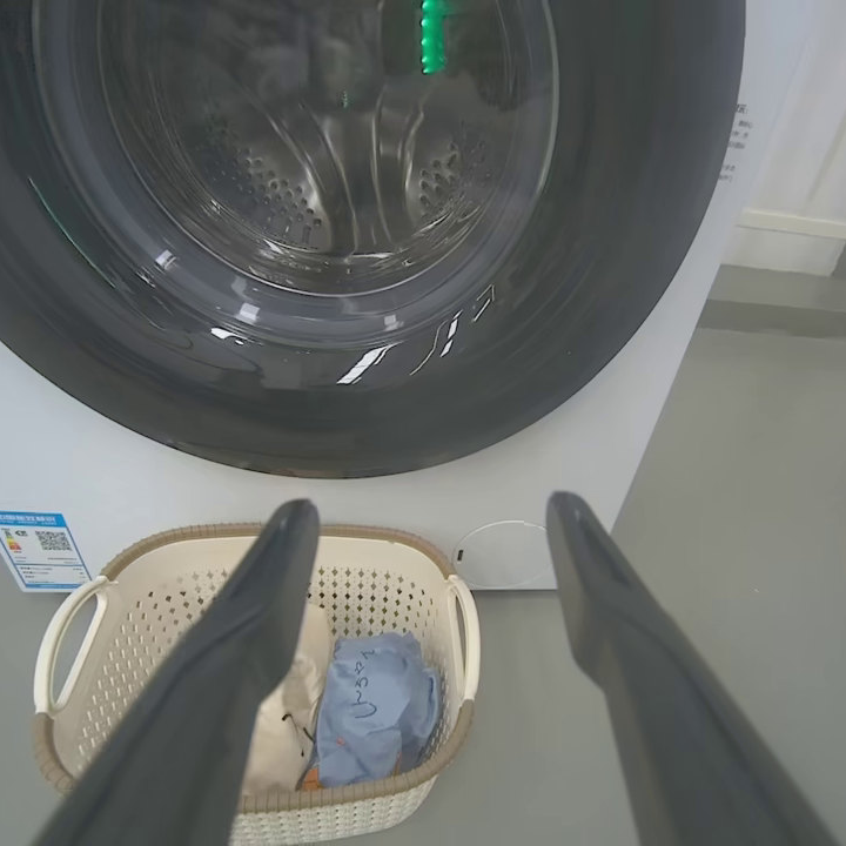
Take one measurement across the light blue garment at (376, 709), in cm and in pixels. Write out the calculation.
Physical span ≈ 8.8 cm
Endpoints: (320, 709), (438, 709)
Apparent span = 438 - 320 = 118 px
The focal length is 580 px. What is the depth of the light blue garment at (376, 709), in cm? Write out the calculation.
Distance from the camera = focal length × physical span / apparent span = 580 × 8.8 / 118 = 43.3 cm
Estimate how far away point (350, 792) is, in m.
0.35
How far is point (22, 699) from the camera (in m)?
0.48
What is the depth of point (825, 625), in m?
0.64
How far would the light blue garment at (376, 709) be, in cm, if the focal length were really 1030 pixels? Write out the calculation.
Distance from the camera = focal length × physical span / apparent span = 1030 × 8.8 / 118 = 76.8 cm
